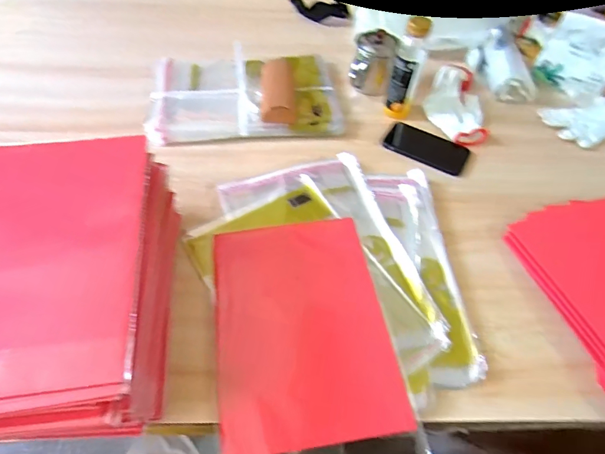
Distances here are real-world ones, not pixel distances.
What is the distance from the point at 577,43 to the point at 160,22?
90.7cm

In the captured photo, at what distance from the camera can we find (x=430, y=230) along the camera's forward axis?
0.61 meters

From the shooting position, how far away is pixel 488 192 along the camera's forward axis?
656mm

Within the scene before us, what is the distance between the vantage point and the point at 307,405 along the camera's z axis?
0.49 m

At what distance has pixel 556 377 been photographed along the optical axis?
1.630ft

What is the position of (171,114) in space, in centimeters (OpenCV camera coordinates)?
(-24.5, -21.0, 76.6)

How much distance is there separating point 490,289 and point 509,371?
11.3 centimetres

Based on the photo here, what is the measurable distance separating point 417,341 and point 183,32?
2.927 ft

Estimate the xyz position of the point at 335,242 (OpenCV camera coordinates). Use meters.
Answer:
(0.048, 0.022, 0.586)

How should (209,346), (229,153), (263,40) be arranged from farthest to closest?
(263,40)
(229,153)
(209,346)

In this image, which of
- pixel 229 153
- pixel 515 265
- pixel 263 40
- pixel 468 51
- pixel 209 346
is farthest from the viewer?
pixel 263 40

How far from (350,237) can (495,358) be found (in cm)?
23.9

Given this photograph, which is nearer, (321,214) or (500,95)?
(321,214)

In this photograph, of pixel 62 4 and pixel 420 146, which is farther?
pixel 62 4

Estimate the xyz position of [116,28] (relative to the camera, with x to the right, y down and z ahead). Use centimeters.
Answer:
(-43.5, -46.5, 95.7)

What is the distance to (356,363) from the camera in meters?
0.52

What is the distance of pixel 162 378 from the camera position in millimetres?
458

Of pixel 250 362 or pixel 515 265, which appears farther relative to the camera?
pixel 515 265

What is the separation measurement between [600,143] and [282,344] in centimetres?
69.8

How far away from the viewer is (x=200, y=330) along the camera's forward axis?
509mm

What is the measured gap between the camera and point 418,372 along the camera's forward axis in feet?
1.57

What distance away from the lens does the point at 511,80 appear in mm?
784

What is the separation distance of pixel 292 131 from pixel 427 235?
0.30 meters
